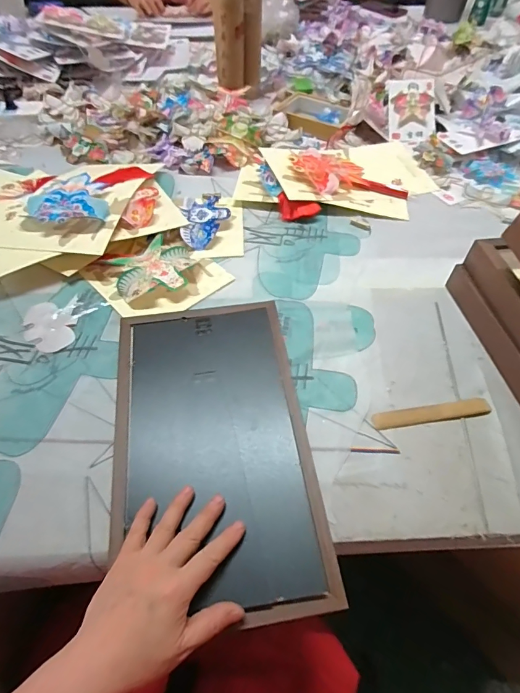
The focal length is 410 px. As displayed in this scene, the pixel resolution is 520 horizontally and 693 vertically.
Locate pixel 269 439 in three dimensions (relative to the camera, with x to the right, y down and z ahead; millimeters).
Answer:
(10, 97, 421)

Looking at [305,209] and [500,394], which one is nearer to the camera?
[500,394]

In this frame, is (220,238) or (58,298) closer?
(58,298)

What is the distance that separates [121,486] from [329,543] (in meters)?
0.205

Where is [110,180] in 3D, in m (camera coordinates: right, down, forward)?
(-0.261, -0.290, 0.708)

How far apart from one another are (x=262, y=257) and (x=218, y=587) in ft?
1.554

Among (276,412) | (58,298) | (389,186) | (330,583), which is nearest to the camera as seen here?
(330,583)

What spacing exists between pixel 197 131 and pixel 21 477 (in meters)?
0.744

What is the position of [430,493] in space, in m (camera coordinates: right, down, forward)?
(0.188, 0.161, 0.446)

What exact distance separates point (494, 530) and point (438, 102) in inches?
37.34

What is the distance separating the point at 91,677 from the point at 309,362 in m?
0.378

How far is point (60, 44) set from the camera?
3.381ft

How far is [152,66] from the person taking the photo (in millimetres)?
1154

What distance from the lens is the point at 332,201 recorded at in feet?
2.413

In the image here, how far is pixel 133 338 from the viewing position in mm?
502

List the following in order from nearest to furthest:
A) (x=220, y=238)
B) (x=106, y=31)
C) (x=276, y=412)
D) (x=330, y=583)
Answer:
(x=330, y=583) → (x=276, y=412) → (x=220, y=238) → (x=106, y=31)

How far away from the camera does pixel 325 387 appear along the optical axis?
0.515 metres

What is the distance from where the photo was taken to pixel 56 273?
61.5 cm

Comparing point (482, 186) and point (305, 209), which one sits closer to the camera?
point (305, 209)

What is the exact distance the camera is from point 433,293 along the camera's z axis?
626 mm

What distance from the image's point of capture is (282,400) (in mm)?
449

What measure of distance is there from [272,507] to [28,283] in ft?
1.591

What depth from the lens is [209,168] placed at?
32.50 inches
